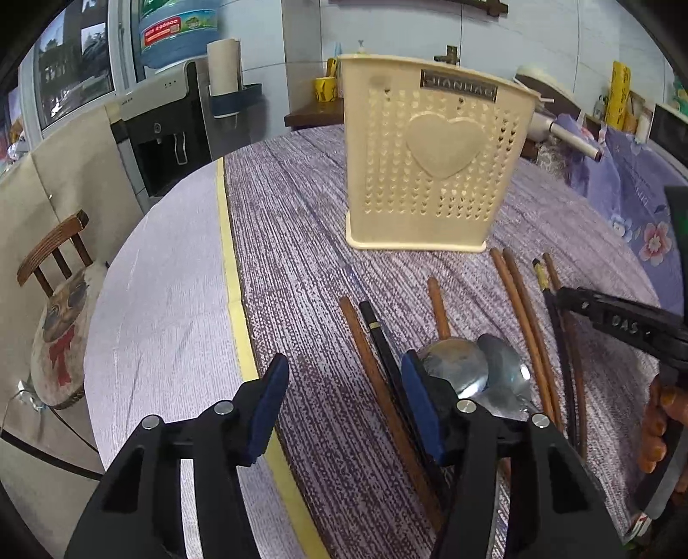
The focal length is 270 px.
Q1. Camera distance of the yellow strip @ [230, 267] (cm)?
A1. approx. 21 cm

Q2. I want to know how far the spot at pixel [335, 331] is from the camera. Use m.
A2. approx. 0.17 m

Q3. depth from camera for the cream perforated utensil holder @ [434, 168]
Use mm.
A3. approx. 163 mm

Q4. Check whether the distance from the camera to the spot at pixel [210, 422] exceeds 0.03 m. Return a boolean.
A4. true

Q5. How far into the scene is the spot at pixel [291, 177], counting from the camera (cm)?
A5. approx. 32 cm

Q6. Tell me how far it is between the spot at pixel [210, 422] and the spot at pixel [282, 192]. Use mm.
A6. approx. 283 mm

